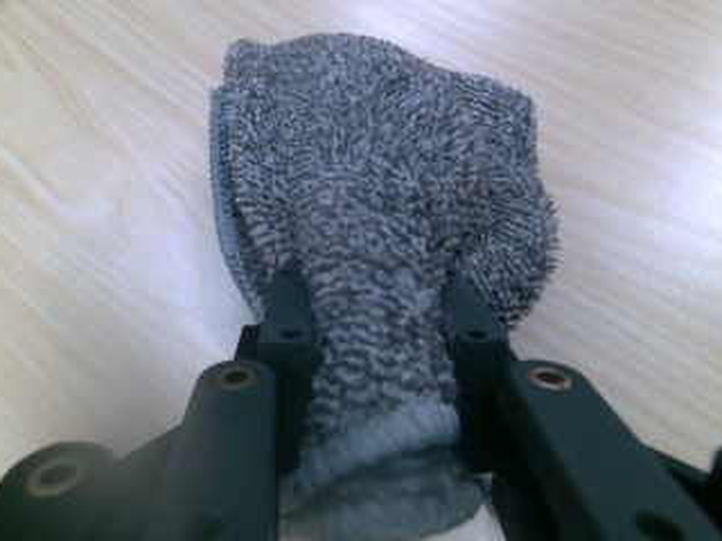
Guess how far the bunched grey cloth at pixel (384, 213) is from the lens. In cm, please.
9.2 cm
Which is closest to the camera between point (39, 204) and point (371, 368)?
point (371, 368)
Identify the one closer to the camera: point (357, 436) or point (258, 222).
point (357, 436)
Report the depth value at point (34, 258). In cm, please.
15.6 cm
